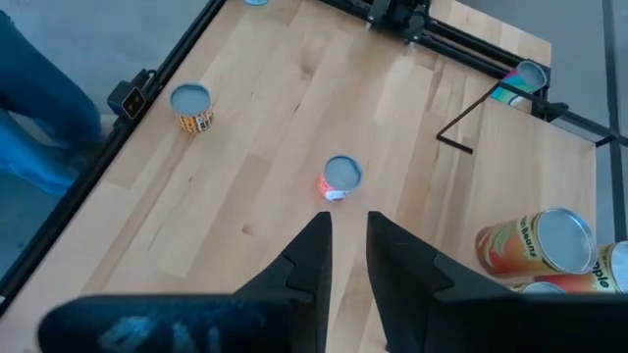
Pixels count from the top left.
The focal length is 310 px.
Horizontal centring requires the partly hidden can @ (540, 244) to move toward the left.
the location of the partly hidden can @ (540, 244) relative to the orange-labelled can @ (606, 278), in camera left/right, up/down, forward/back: 76mm left, 38mm up and 9mm back
